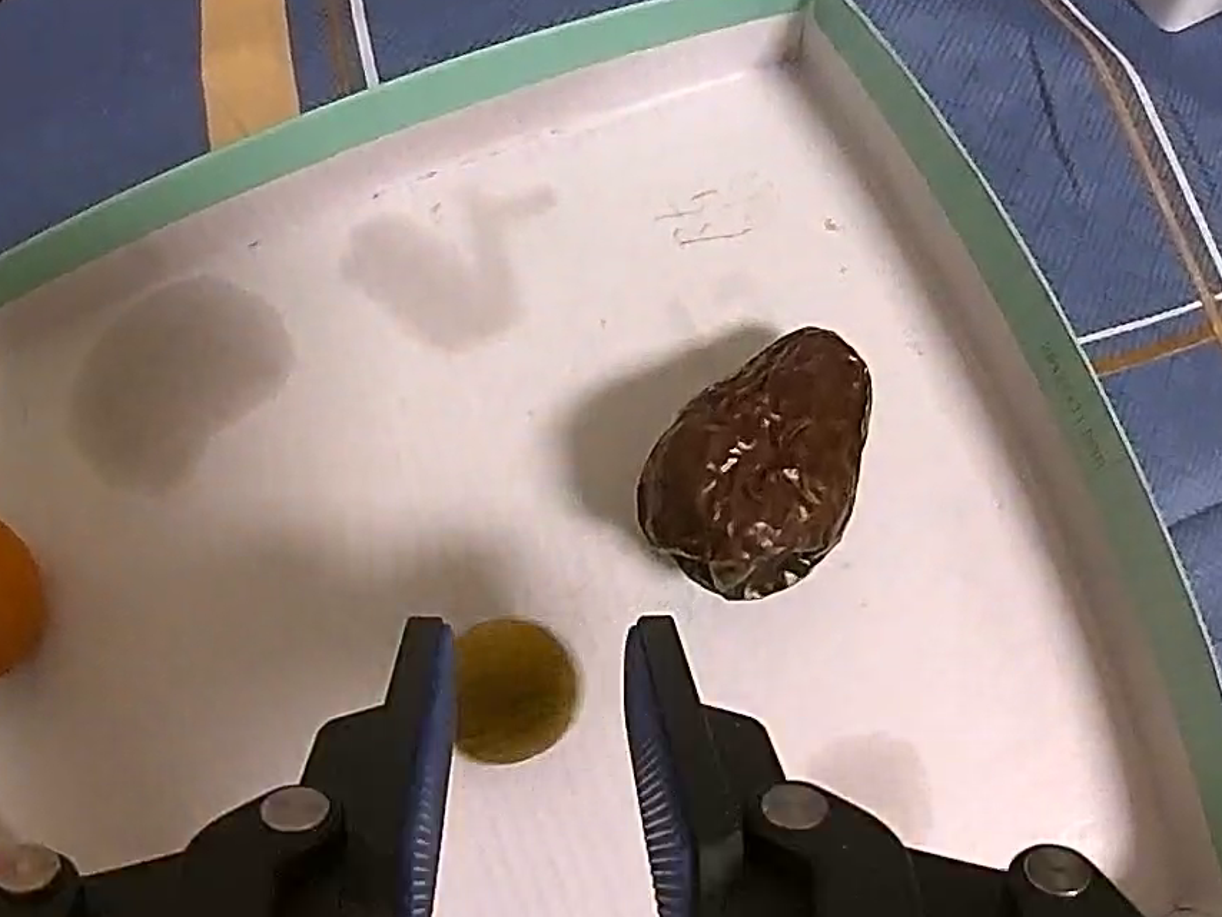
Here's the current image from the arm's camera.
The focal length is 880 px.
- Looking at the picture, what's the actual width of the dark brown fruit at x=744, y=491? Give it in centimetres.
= 3.4
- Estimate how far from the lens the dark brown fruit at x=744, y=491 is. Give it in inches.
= 5.4
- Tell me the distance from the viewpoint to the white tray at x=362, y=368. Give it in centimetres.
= 18.5
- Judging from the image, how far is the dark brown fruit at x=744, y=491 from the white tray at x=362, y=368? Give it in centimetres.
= 8.8
